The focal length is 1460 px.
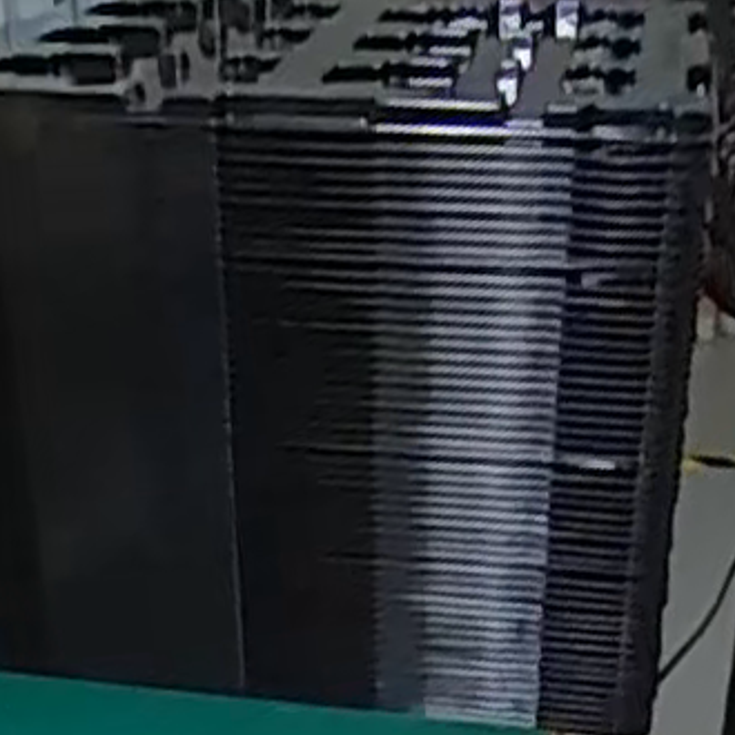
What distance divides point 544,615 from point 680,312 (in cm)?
14.7

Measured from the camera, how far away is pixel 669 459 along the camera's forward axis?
60.3cm

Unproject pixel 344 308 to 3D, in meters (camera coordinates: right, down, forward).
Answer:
(-0.010, -0.024, 0.607)

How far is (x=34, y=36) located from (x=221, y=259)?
0.17 meters

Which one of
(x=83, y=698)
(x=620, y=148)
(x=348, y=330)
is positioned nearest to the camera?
(x=620, y=148)

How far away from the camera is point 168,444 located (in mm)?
758

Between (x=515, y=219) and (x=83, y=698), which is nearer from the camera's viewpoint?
(x=515, y=219)

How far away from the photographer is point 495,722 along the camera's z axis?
669 mm

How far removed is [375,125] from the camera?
1.855ft

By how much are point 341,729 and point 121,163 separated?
27.3 cm

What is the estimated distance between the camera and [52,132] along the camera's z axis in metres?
0.61

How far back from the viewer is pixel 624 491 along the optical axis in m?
0.61

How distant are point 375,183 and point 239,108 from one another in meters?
0.06

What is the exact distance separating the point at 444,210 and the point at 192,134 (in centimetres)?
10.2

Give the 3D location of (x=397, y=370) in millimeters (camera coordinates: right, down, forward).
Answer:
(12, 2, 621)

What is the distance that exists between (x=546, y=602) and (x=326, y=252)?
0.18 m

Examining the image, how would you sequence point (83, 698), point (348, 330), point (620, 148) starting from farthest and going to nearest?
point (83, 698) → point (348, 330) → point (620, 148)

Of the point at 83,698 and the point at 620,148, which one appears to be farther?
the point at 83,698

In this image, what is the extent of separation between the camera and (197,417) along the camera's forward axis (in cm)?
74.8

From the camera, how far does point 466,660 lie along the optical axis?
670mm

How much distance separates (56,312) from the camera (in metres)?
0.68

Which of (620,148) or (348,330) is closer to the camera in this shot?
(620,148)

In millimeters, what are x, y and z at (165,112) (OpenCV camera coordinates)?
(-78, -98, 581)
